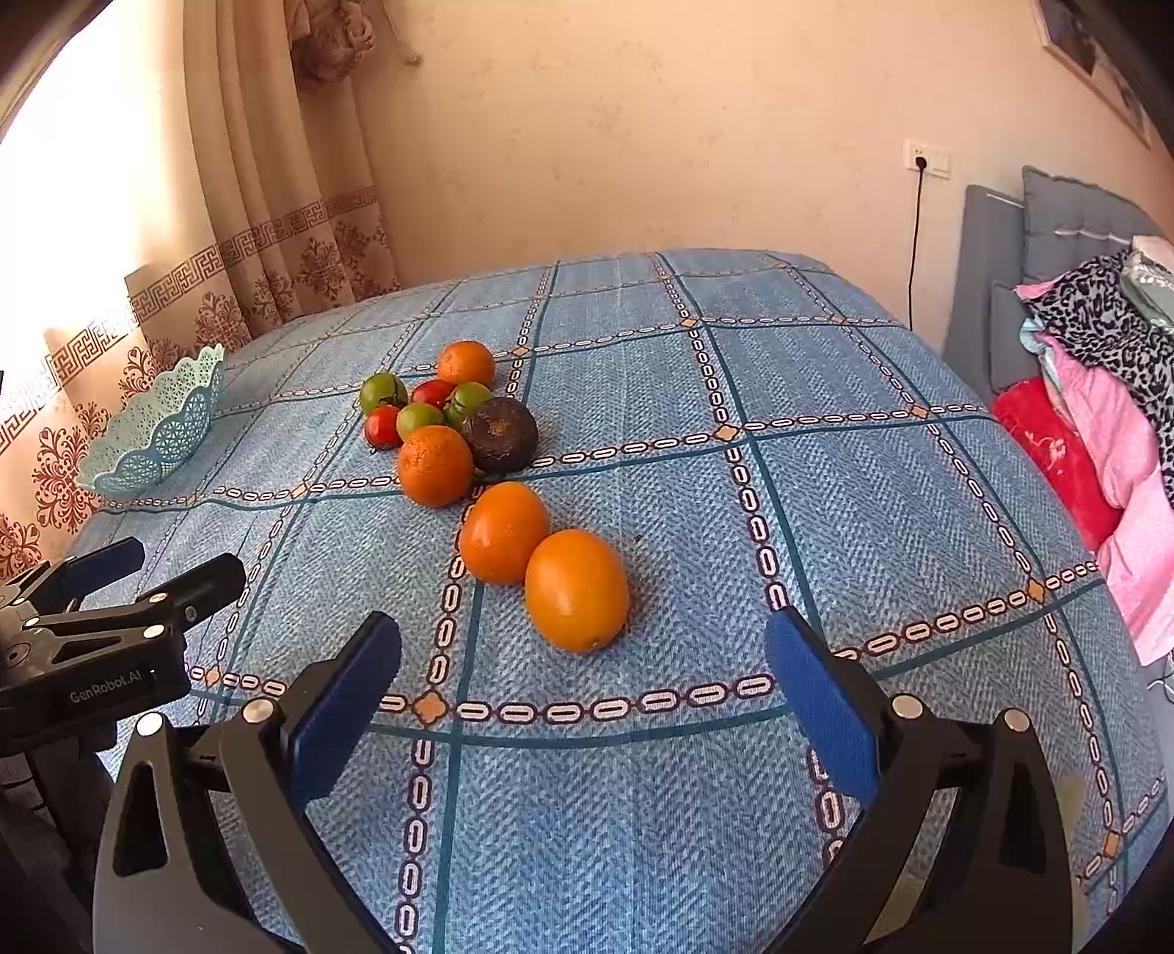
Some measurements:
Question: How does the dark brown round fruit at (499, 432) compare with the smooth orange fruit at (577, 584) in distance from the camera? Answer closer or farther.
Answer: Farther

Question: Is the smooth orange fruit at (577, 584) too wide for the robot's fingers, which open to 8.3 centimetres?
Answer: No

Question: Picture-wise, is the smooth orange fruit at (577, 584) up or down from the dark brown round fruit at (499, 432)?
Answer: Down

